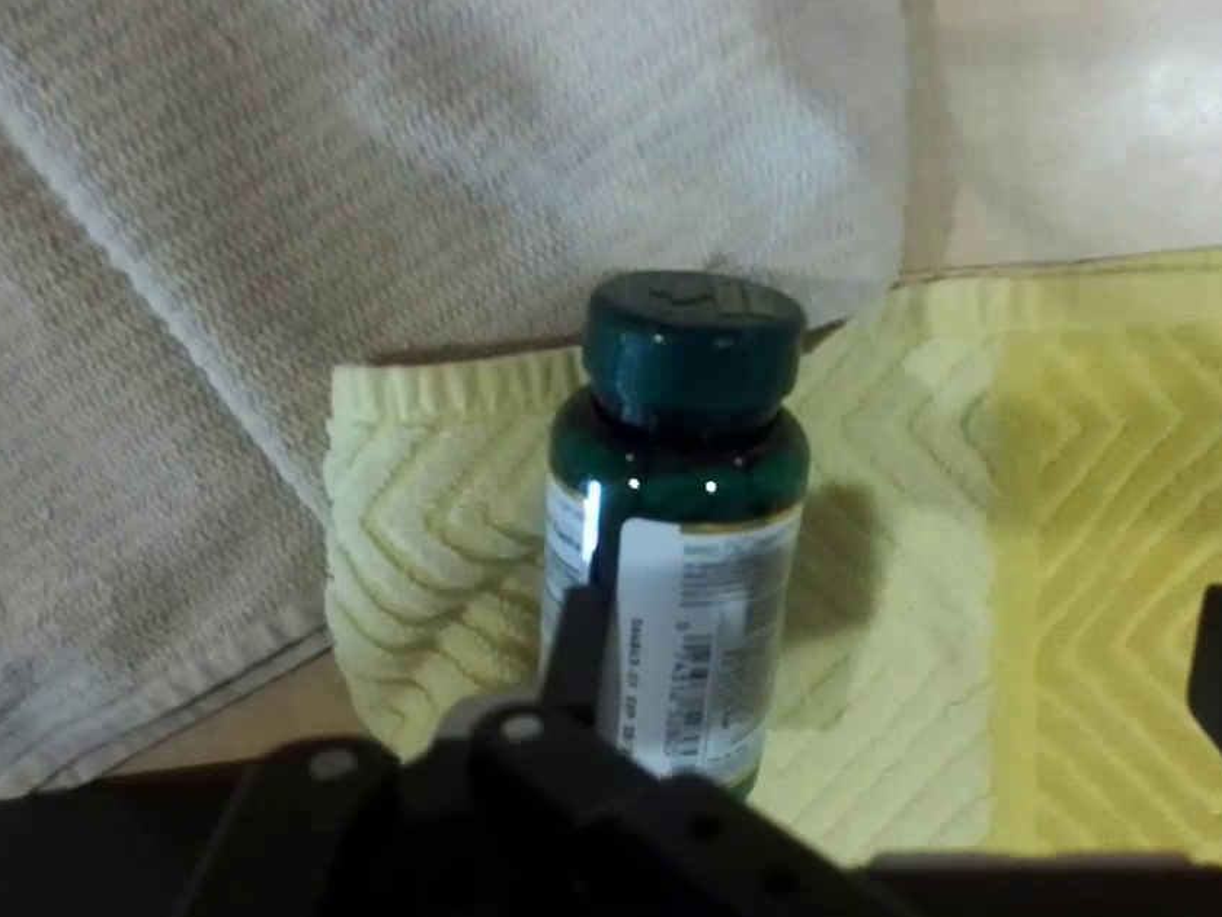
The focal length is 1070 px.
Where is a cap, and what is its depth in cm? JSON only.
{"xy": [690, 332], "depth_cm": 19.9}
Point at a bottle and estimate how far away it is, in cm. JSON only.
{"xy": [678, 485], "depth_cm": 20.6}
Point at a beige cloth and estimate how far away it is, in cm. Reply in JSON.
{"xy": [141, 201], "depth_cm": 22.7}
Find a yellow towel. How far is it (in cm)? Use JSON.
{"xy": [1155, 383], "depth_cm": 25.0}
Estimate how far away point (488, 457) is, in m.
0.240
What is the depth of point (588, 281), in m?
0.239
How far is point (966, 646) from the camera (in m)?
0.275
